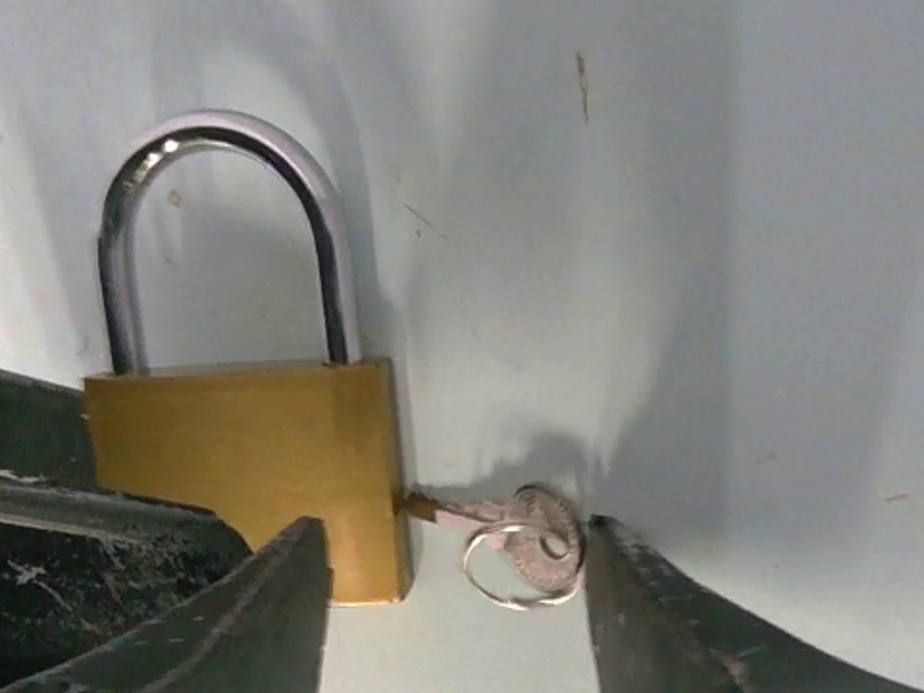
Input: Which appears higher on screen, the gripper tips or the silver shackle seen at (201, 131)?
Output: The silver shackle seen at (201, 131) is higher in the frame.
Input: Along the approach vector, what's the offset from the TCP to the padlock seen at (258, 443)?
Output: 2.5 centimetres from the fingertips.
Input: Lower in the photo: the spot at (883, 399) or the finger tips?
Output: The finger tips are lower in the photo.
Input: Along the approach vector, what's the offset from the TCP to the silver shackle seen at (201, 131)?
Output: 8.6 centimetres from the fingertips.
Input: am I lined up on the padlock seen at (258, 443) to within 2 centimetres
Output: No
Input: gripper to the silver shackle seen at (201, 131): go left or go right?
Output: Looks like left.
